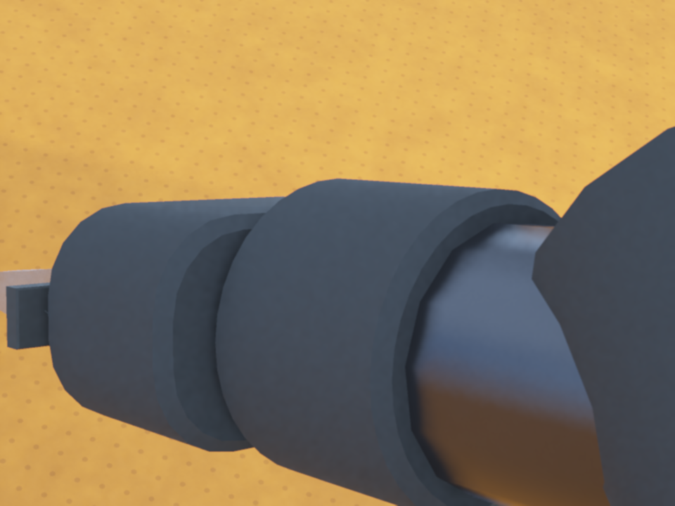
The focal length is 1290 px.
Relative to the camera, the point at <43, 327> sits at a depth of 0.320 m.
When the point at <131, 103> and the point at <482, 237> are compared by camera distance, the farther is the point at <131, 103>.
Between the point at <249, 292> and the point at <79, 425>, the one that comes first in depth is the point at <249, 292>.
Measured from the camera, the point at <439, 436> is 0.247 m away.
